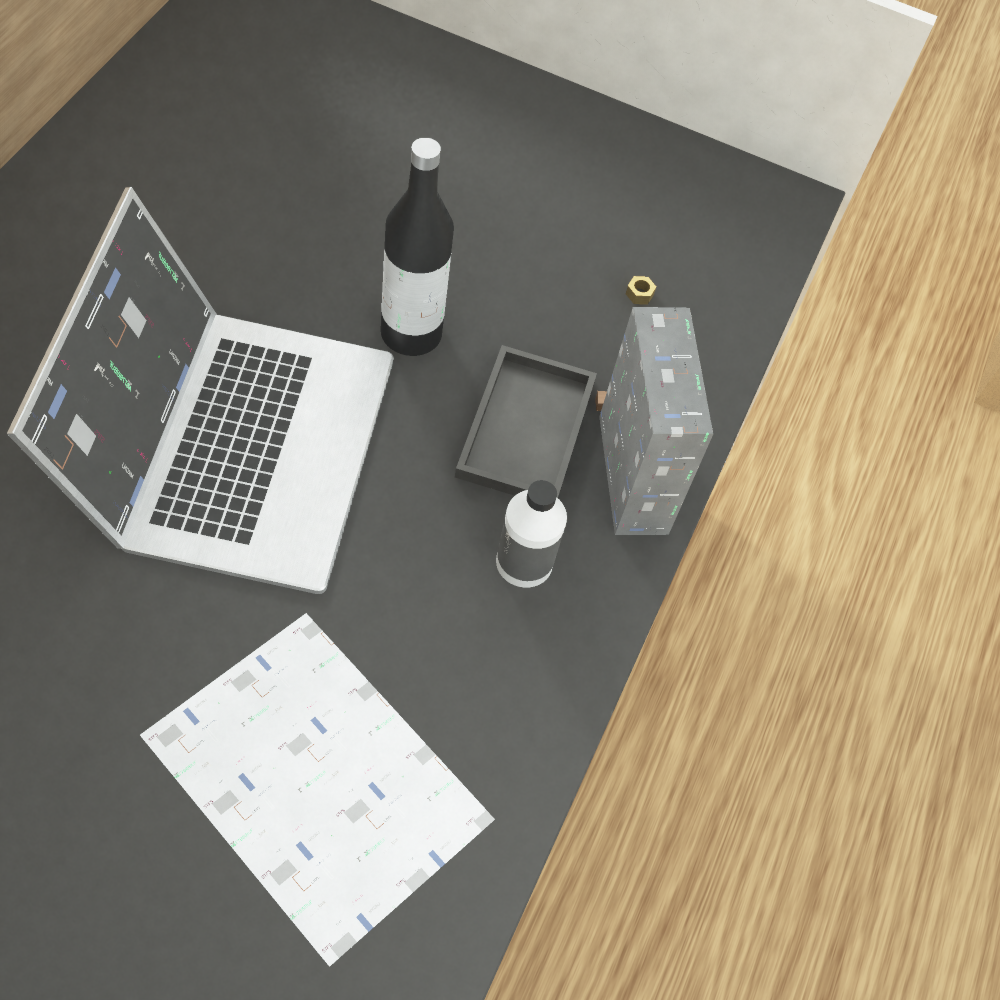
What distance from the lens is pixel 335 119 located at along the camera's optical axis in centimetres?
175.8

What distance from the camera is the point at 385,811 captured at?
126.5 centimetres

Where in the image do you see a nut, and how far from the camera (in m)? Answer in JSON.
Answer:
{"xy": [643, 285], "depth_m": 1.652}

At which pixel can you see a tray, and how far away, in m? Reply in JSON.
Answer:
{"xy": [525, 423], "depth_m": 1.524}

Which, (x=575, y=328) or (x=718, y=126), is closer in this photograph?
(x=575, y=328)

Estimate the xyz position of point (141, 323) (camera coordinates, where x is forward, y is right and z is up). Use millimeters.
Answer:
(1404, -393, 193)

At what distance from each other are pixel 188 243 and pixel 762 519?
1364 millimetres

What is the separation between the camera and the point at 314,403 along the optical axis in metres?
1.495

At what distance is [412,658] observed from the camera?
4.441ft

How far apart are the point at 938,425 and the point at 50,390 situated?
201.5cm

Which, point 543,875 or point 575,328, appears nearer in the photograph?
point 575,328

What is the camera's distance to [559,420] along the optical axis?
153.1cm

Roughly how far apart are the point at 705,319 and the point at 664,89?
0.375 metres

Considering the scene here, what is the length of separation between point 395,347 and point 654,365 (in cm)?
36.8

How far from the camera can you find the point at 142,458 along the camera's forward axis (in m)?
1.404

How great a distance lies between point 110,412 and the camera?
4.432 ft

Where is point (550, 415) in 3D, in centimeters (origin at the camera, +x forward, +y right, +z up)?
(153.4, 6.0, 10.1)

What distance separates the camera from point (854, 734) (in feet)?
7.664
